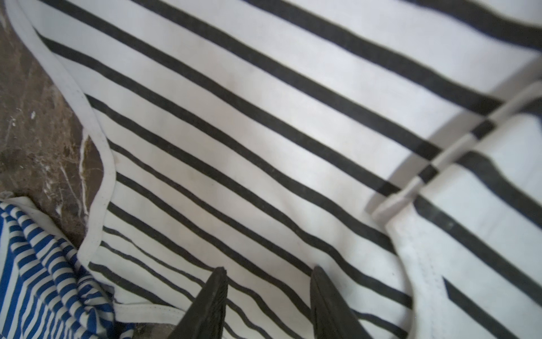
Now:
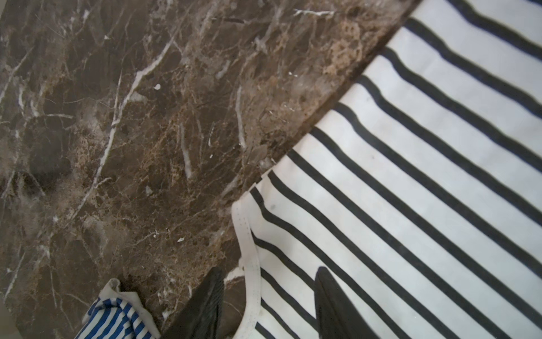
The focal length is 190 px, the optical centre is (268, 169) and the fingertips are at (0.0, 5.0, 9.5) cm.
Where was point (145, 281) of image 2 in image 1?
[30, 181]
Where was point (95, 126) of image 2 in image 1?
out of view
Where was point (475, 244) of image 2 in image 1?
out of view
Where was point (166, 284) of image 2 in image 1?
[45, 175]
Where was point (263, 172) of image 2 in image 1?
out of view
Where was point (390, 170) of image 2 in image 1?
out of view
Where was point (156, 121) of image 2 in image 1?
out of view
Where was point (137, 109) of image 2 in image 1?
out of view
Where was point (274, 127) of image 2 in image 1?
out of view
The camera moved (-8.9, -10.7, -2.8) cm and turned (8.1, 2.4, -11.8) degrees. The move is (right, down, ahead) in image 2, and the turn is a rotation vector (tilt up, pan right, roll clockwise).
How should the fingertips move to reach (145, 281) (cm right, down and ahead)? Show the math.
In image 1: (30, 181)
Lens distortion: small
Corrected for the turn = (30, 181) rotated by (-8.1, -2.4, 11.8) degrees = (8, 157)
Disparity in x = 8 - 145 = -137 px
Pixels from centre = 8 - 268 = -260 px
Depth = (focal length · move right - pixels from centre · move ahead) / disparity = (190 · (-8.9) - (-260) · (-2.8)) / (-137) = (-1691 - 728) / (-137) = -2419 / (-137) = 17.7 cm
Right of the camera ≈ -11.5 cm
Down from the camera ≈ 9.8 cm
From the fingertips = (right, down, depth) - fingertips = (-11.5, 9.8, 17.7) - (0.0, 5.0, 9.5) = (-11.5, 4.8, 8.2) cm
Is that point where the fingertips would close? no
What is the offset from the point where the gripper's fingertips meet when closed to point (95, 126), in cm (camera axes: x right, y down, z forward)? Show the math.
In image 1: out of view, so can't triangulate
Estimated depth ≈ 18.1 cm
Right of the camera ≈ -16.6 cm
Down from the camera ≈ -3.8 cm
From the fingertips = (right, down, depth) - fingertips = (-16.6, -3.8, 18.1) - (0.0, 5.0, 9.5) = (-16.6, -8.8, 8.6) cm
Is that point where the fingertips would close? no
